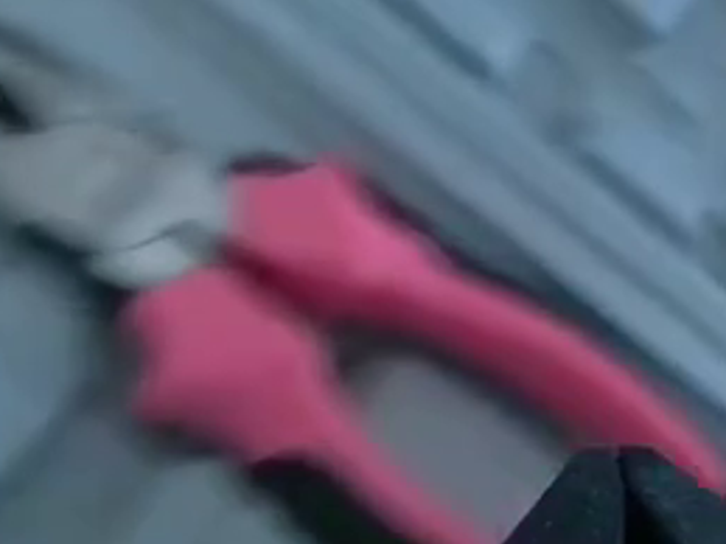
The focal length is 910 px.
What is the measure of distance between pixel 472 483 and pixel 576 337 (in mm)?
33

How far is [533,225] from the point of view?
0.575ft

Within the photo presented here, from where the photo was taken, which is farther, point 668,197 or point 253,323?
point 668,197

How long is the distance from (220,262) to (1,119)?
1.43 inches

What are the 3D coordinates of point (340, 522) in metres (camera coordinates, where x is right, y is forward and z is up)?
(-0.003, 0.148, -0.041)

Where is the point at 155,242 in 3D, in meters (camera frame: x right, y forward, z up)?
(-0.030, 0.140, 0.004)

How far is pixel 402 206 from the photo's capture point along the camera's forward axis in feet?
0.540

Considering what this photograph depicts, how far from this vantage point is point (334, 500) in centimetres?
15.0

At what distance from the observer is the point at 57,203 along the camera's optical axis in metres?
0.138

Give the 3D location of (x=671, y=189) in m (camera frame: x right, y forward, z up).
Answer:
(0.069, 0.196, 0.019)

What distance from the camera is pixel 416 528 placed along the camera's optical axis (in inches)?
5.75

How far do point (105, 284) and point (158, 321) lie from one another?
11 mm

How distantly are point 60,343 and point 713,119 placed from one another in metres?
0.152

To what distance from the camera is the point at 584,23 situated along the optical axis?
0.205 meters

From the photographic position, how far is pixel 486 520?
0.500 feet

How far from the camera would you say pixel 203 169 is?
0.149m

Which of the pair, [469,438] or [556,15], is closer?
[469,438]

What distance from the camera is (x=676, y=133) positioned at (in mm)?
203

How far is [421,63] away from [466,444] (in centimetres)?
7.5

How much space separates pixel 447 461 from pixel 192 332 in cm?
4.8

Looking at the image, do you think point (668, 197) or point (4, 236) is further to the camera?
point (668, 197)
